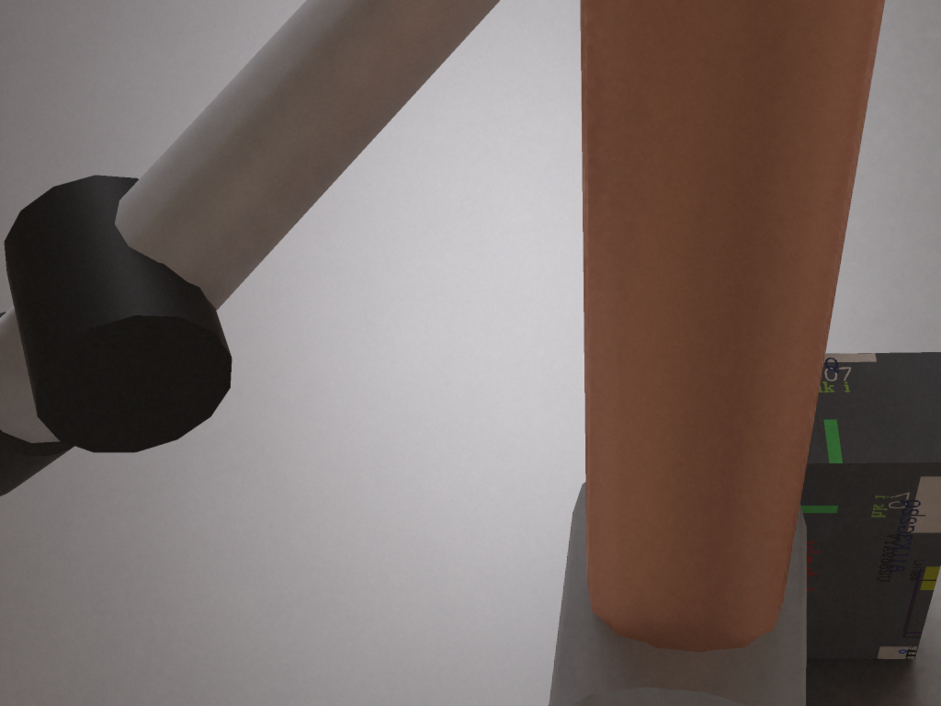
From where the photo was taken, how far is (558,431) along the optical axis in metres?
0.914

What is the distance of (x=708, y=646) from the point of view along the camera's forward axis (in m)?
0.585

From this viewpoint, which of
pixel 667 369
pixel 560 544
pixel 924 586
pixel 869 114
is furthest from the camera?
pixel 869 114

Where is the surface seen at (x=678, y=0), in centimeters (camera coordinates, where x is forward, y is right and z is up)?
(36.6, 4.9, 8.3)

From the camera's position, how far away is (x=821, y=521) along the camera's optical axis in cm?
71.1

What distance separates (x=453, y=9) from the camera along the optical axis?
0.541 metres

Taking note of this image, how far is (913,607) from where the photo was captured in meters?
0.762

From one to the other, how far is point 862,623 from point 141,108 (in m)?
0.647

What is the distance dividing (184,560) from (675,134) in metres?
0.551

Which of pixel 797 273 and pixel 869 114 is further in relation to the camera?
pixel 869 114

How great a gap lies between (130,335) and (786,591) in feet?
0.938

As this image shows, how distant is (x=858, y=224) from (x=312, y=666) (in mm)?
454

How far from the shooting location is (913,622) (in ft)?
2.536

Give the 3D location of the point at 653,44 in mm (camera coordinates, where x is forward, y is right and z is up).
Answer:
(380, 45, 75)

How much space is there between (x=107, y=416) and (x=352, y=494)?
38.0 cm

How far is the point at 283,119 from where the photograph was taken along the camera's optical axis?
1.726 ft

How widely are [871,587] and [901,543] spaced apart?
1.54 inches

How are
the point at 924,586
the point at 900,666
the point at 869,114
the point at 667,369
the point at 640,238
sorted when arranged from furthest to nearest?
the point at 869,114 > the point at 900,666 > the point at 924,586 > the point at 667,369 > the point at 640,238

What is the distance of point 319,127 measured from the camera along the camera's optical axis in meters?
0.530

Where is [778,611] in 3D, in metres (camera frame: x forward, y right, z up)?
(0.611, 0.121, -0.102)

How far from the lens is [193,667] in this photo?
83.0cm

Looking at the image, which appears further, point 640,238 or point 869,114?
point 869,114

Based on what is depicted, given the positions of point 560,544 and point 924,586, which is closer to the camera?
point 924,586
